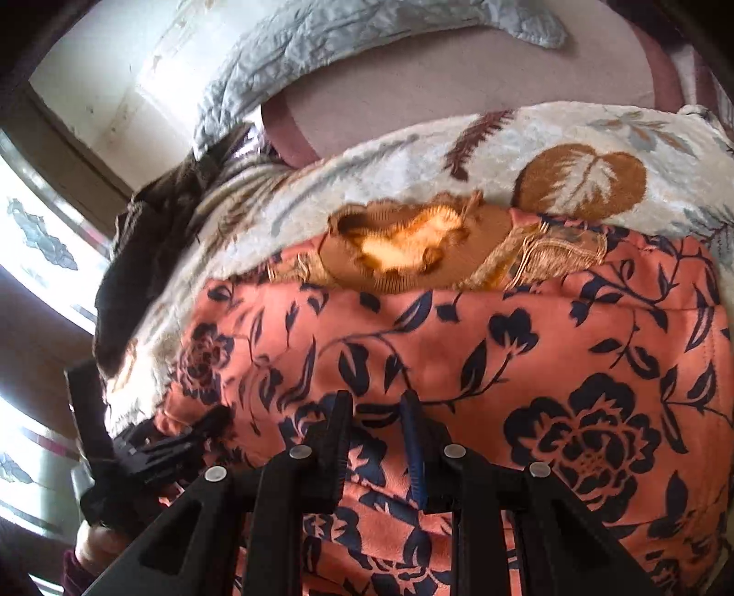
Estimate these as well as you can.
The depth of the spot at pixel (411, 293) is 6.4 inches.
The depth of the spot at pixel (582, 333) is 4.3 inches.
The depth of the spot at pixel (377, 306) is 6.4 inches.
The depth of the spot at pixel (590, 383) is 3.9 inches.
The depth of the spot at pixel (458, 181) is 8.7 inches.
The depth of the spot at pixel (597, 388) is 3.8 inches.
